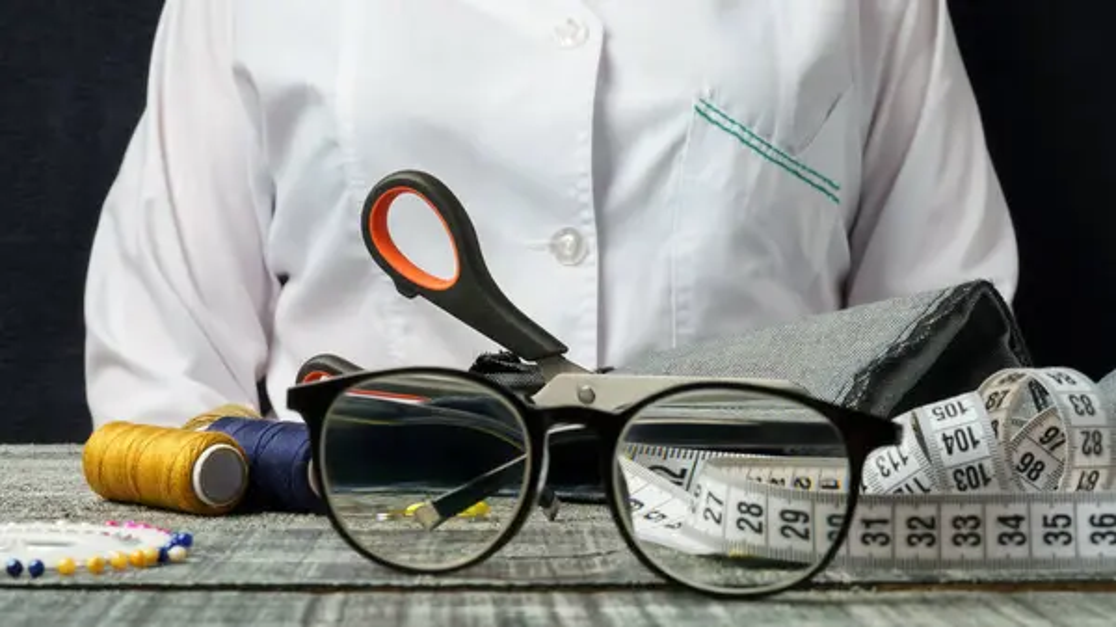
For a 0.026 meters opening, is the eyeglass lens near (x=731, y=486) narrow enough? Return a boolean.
false

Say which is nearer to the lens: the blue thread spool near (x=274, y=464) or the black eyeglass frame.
the black eyeglass frame

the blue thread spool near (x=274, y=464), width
0.026 meters

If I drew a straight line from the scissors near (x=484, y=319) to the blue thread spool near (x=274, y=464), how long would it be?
0.074 meters

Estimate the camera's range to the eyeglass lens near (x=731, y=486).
0.565 meters

